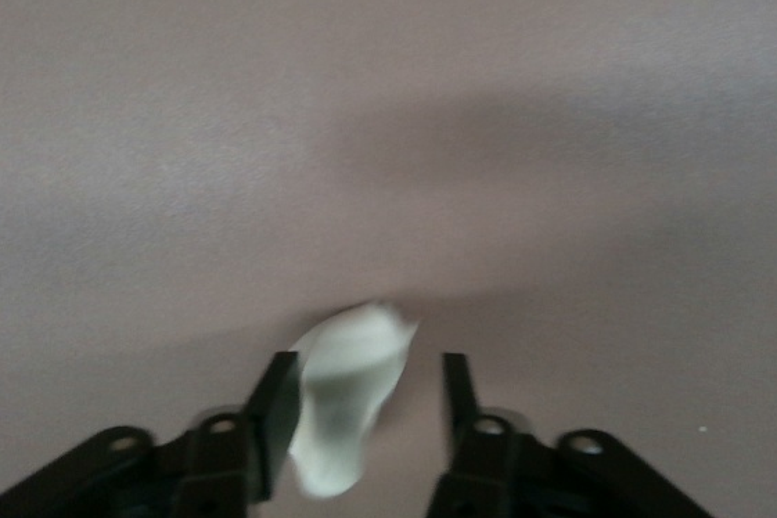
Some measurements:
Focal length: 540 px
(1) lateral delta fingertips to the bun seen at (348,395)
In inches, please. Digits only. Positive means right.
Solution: -0.3
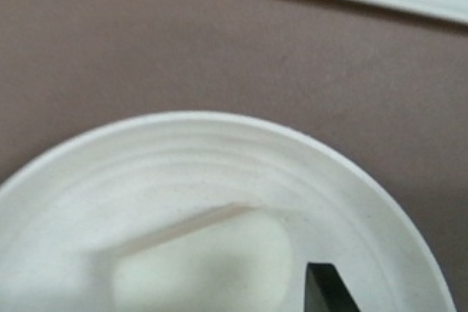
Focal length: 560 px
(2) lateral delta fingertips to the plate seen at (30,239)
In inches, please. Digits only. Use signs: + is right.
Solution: -1.7
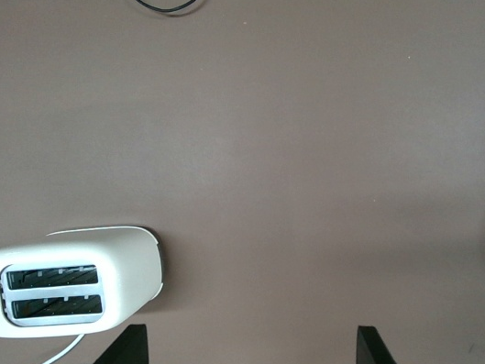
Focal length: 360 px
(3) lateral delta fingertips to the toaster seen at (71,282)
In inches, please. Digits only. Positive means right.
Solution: -10.6
